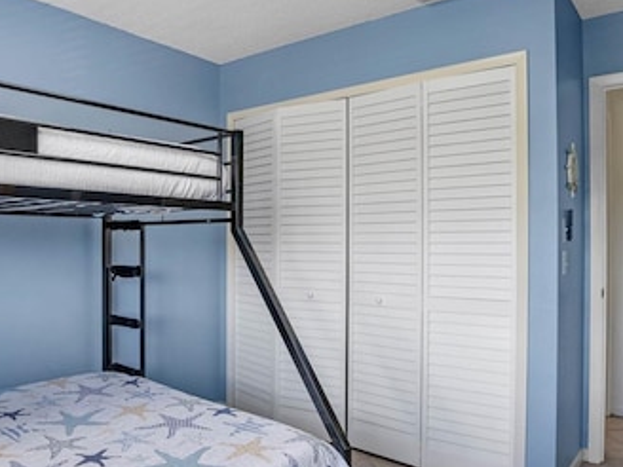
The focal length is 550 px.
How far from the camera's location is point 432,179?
2.89 metres

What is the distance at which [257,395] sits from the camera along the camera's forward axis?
3505 mm

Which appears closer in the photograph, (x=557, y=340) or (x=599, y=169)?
(x=557, y=340)

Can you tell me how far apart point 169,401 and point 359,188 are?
1.58 m

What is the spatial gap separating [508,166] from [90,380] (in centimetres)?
217

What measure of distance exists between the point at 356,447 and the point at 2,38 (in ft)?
9.25

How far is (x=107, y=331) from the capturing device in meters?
2.81

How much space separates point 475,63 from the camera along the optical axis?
9.08 feet

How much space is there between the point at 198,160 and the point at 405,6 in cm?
151

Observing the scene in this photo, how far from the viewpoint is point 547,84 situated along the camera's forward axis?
8.56 ft

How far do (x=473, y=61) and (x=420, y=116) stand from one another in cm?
35

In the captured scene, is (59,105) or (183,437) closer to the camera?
(183,437)

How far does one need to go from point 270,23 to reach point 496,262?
1.73 meters

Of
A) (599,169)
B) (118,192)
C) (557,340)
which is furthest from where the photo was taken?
(599,169)

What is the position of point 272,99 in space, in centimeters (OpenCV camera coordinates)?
(-26, -85, 350)

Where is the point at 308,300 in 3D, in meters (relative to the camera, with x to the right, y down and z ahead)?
(-0.03, 0.40, 3.33)

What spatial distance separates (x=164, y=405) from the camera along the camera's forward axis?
2105mm

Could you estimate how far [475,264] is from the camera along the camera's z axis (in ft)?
9.15

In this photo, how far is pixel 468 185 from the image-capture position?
2.80m

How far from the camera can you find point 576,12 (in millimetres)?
3049

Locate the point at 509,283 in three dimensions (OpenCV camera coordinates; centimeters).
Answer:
(90, 23, 271)

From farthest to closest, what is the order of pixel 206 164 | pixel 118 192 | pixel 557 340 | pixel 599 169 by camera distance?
1. pixel 599 169
2. pixel 557 340
3. pixel 206 164
4. pixel 118 192

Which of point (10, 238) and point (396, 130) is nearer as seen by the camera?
point (10, 238)
